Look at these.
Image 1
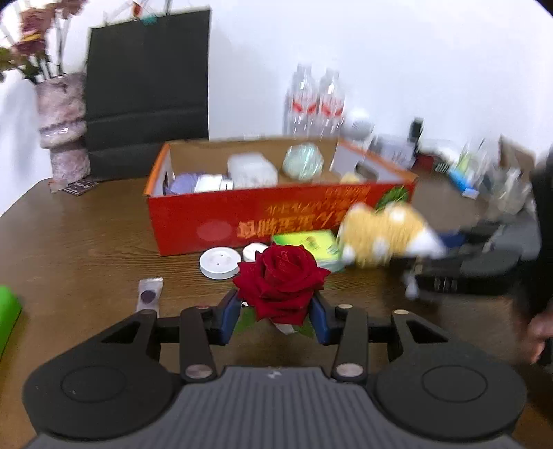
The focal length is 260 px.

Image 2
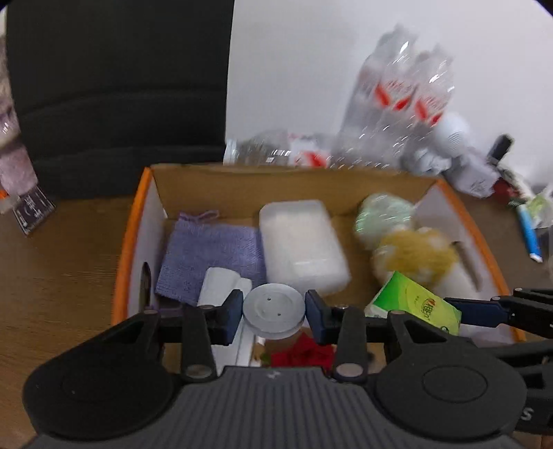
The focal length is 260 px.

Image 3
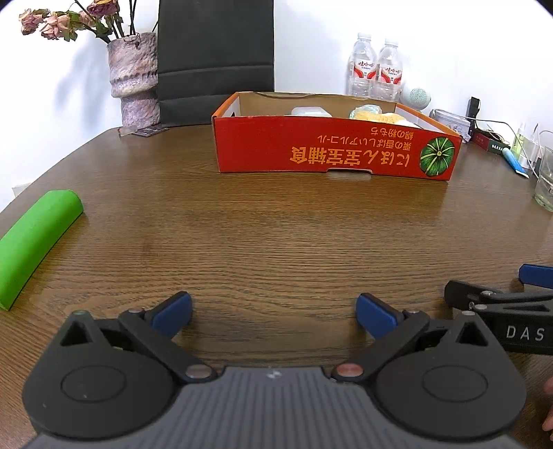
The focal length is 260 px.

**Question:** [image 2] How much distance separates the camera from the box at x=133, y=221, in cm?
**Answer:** 17.3 cm

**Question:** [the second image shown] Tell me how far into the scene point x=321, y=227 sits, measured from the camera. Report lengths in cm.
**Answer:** 23.1 cm

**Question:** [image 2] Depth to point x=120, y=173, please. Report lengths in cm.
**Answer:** 24.7 cm

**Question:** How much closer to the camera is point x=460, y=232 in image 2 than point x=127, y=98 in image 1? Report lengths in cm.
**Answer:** 13.1 cm

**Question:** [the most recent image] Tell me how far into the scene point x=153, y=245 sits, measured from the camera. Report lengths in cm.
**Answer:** 20.0 cm

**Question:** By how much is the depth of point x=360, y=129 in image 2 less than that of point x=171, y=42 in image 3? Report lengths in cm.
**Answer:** 6.5 cm

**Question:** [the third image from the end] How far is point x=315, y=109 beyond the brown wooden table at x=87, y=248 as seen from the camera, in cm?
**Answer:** 27.2 cm

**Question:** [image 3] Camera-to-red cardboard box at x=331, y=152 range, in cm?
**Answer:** 28.6 cm

